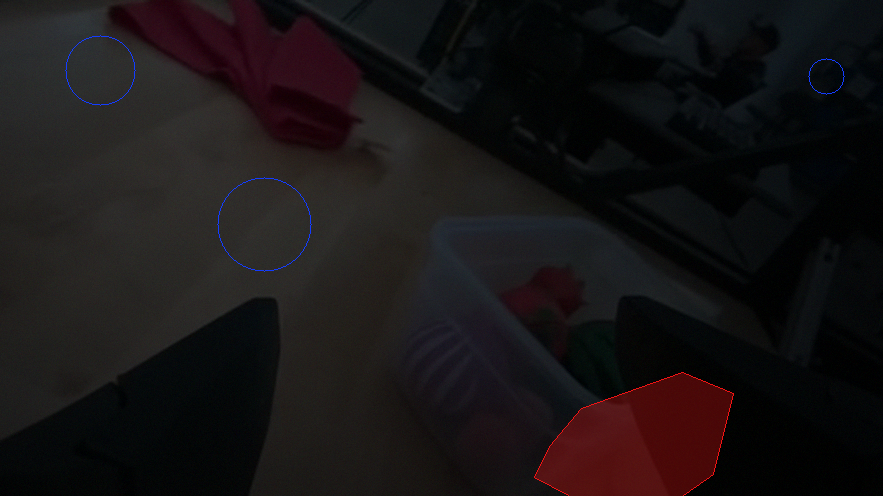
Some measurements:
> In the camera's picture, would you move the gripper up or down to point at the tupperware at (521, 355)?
Down.
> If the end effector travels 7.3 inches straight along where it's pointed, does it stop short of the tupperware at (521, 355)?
Nope.
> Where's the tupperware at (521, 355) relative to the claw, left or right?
Right.
